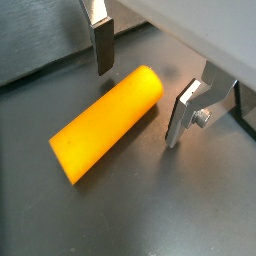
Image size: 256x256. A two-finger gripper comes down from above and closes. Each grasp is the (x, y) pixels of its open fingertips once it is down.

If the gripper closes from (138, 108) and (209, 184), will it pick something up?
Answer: No

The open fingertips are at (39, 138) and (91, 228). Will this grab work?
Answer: No

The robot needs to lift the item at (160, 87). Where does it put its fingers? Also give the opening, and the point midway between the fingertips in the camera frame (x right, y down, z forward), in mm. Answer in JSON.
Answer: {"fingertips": [[93, 91], [151, 151]], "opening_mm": 75, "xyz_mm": [-5, -8, 143]}

